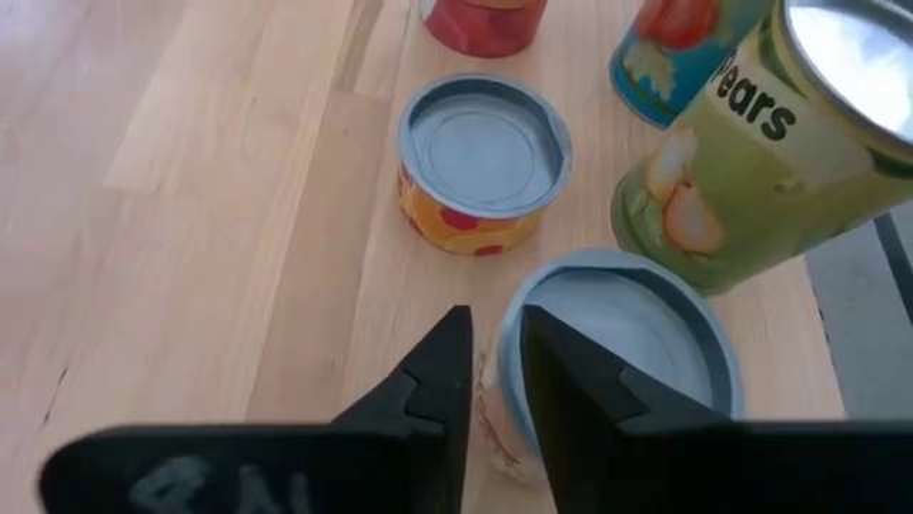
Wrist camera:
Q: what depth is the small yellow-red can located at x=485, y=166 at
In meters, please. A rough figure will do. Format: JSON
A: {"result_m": 0.17}
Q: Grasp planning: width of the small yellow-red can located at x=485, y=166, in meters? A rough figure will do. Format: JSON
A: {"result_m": 0.06}
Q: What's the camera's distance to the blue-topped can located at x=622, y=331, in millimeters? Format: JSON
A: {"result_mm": 128}
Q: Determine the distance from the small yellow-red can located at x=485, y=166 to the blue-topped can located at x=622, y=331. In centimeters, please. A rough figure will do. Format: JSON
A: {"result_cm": 8}
